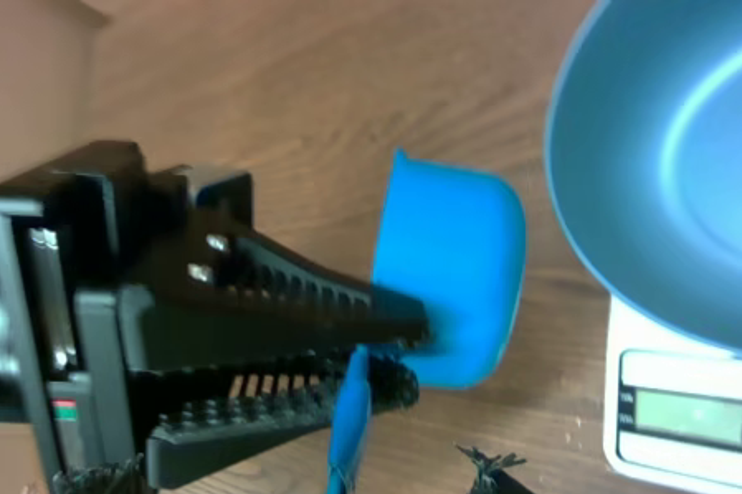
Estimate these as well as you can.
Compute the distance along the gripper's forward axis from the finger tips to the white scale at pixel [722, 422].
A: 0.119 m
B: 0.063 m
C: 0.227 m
A
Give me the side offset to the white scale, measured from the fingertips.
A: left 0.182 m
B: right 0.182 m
B
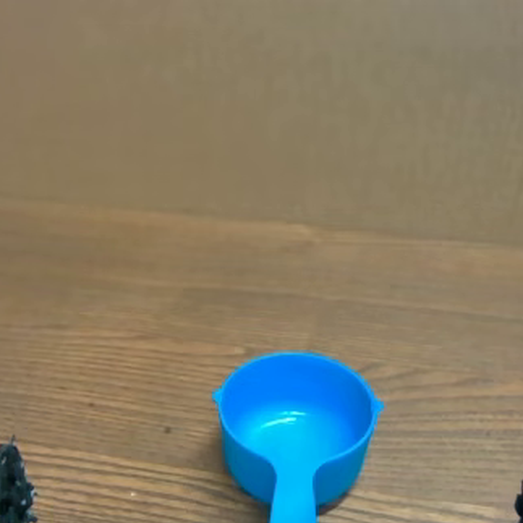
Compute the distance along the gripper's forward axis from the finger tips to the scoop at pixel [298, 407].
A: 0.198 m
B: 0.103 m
A
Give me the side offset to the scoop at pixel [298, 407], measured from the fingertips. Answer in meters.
Right 0.007 m.
